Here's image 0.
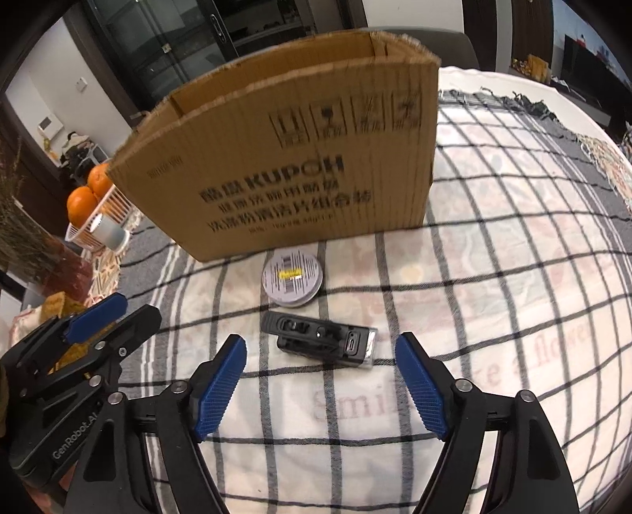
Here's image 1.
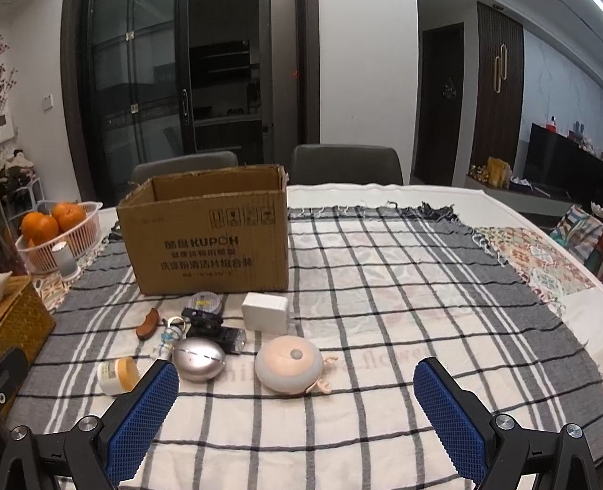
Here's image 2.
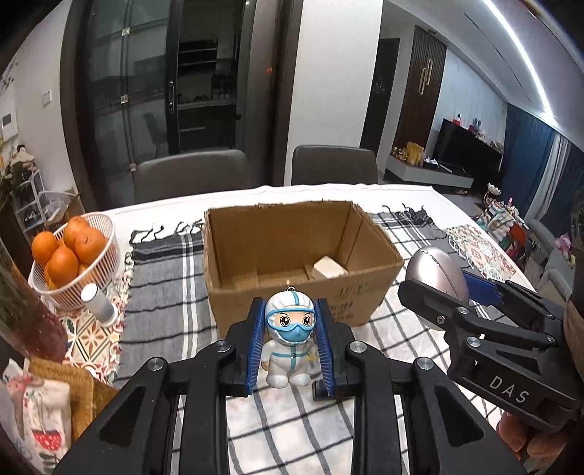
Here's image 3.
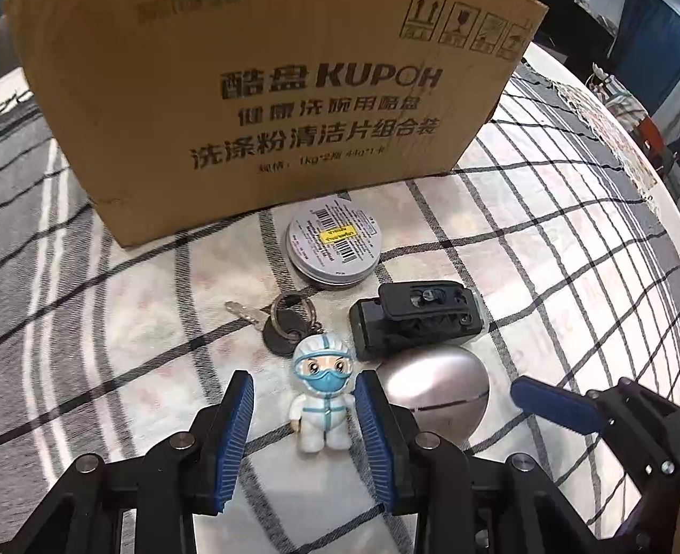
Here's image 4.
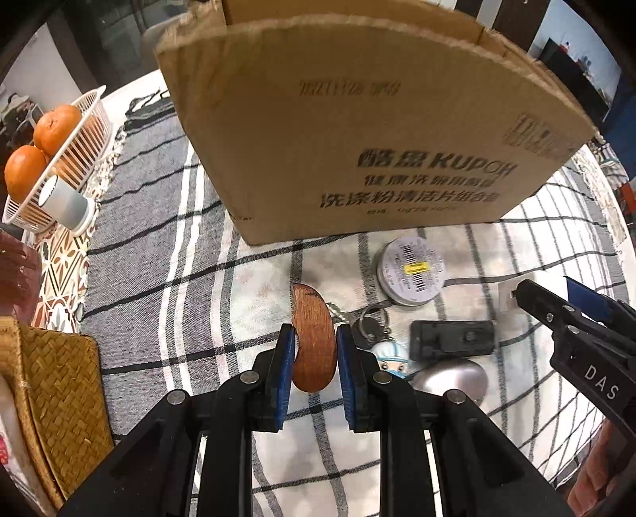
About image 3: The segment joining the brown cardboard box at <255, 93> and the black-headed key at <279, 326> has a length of 10.3 cm.
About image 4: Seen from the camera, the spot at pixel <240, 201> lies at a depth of 11.6 cm.
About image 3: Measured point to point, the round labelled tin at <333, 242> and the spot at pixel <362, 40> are 9.7 cm apart.
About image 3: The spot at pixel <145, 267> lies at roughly 15.5 cm from the camera.
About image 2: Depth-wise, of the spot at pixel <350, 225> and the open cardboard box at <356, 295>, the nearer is the open cardboard box at <356, 295>.
